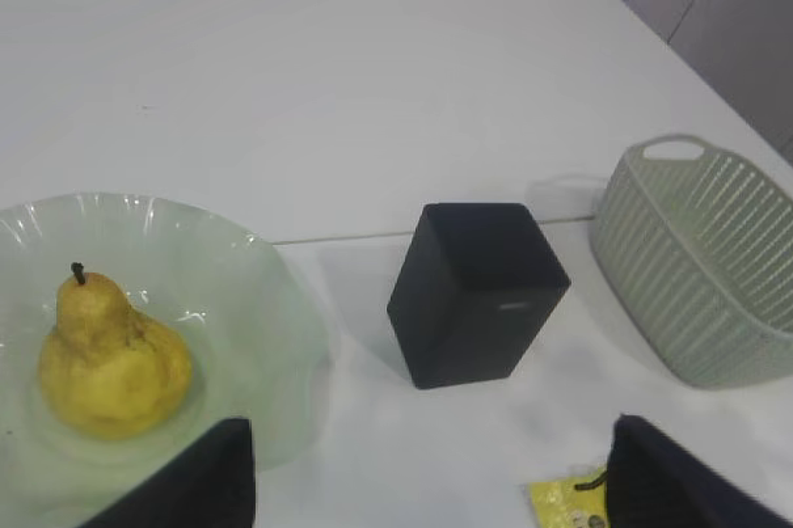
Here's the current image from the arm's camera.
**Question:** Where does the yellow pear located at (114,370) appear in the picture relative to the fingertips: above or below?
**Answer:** Above

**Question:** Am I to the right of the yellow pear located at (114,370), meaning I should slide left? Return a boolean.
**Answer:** True

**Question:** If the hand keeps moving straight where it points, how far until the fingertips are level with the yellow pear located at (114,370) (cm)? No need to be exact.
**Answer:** 18

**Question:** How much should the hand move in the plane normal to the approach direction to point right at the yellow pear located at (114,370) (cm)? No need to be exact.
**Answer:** 15 left / 7 down

